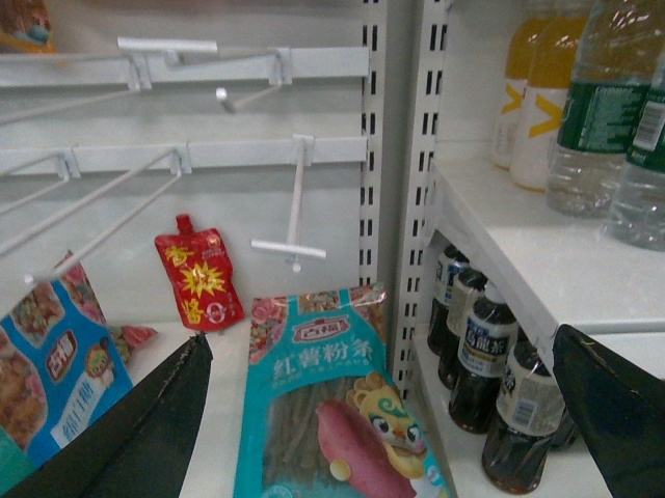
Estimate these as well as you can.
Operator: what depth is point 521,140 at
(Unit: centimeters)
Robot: 43.4 cm
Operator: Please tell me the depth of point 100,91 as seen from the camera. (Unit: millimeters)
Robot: 464 mm
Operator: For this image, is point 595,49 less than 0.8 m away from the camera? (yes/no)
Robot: yes
